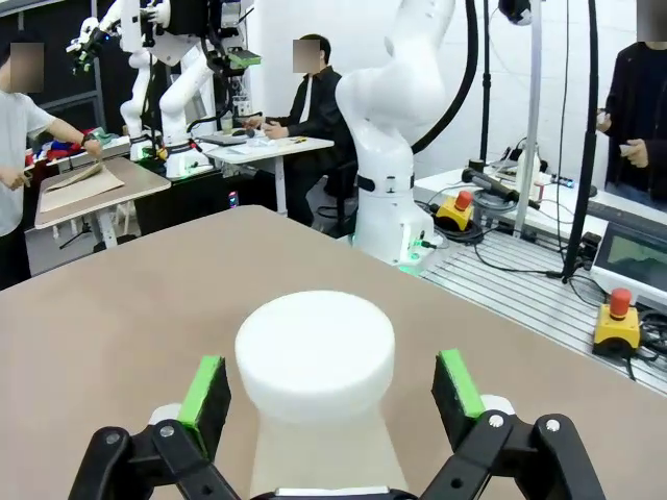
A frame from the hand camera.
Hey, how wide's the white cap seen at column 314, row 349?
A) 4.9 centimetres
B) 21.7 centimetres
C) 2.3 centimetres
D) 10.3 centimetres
A) 4.9 centimetres
